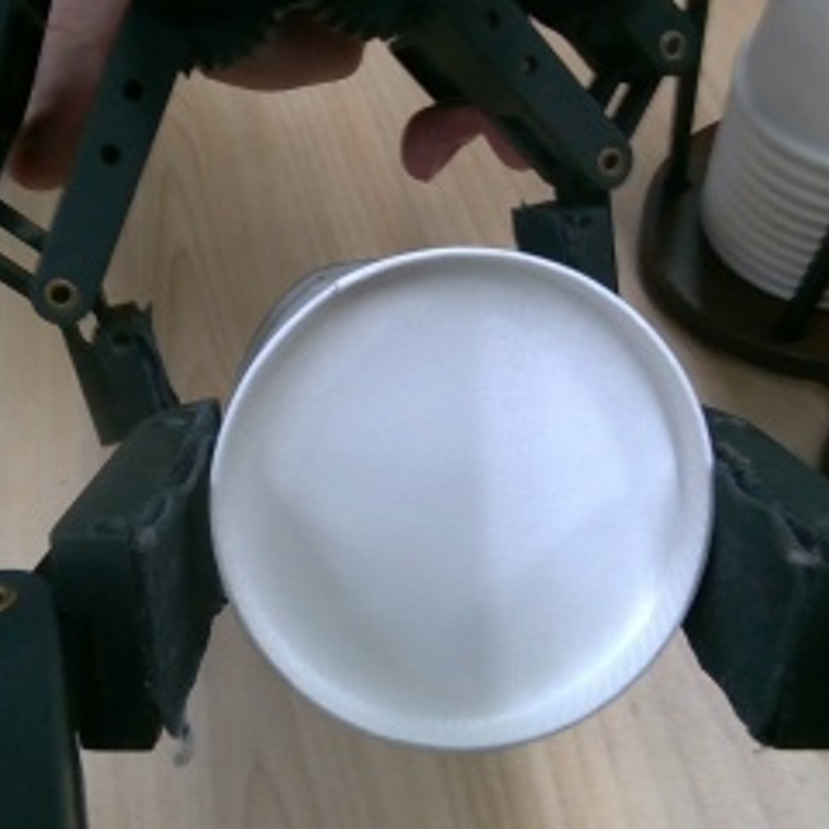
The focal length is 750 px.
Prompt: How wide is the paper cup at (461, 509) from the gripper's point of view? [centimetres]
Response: 5.5

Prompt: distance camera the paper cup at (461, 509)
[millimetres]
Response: 84

